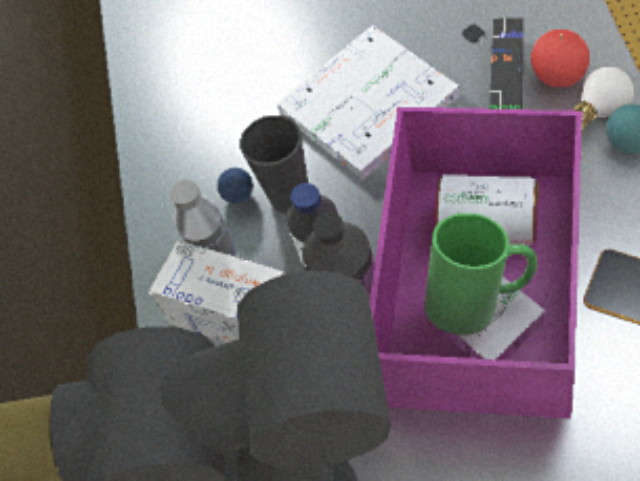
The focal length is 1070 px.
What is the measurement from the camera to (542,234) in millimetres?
1186

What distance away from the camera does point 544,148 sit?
3.866 ft

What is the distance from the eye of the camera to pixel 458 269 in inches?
40.19

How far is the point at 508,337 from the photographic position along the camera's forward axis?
3.606 feet

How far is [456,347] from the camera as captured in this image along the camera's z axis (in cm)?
113.4

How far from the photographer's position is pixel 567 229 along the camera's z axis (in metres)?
1.183

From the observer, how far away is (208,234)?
3.798 ft

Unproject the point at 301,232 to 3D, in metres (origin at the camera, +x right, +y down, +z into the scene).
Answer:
(-0.019, -0.009, 1.132)

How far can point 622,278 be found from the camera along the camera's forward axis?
3.726 feet

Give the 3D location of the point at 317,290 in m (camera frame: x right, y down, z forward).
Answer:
(-0.001, 0.036, 0.786)
